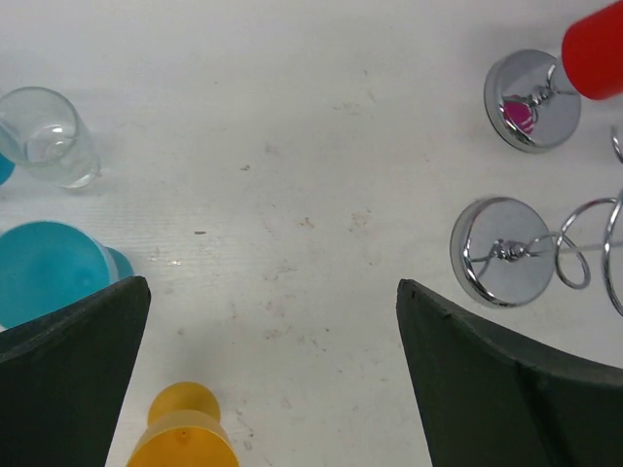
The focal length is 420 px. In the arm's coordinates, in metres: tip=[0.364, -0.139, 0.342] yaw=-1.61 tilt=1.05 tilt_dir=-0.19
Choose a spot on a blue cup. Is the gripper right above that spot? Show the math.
Blue cup: at (49, 267)
Going straight down, the gripper lands at: (209, 296)
Offset right in the picture ~ -0.130 m
Offset up in the picture ~ 0.019 m
Picture right, in the arm's axes = (cos(yaw), sin(yaw)) = (cos(-1.61), sin(-1.61)) = (-0.039, -0.999)
Picture up, in the arm's axes = (-sin(yaw), cos(yaw)) = (0.999, -0.039)
Move = offset right * picture right + offset up * picture up = -0.130 * (-0.039, -0.999) + 0.019 * (0.999, -0.039) = (0.024, 0.129) m
Target = tip + move = (0.364, -0.139) + (0.024, 0.129) = (0.388, -0.010) m
Distance to move = sqrt(0.024**2 + 0.129**2) = 0.131 m
Lined up (within 0.02 m)? 0.131 >= 0.02, so no
